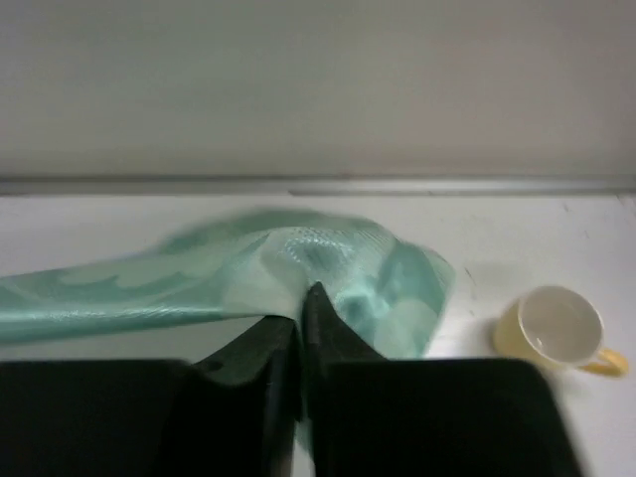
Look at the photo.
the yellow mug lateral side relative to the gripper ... right
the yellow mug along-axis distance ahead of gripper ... 11 centimetres
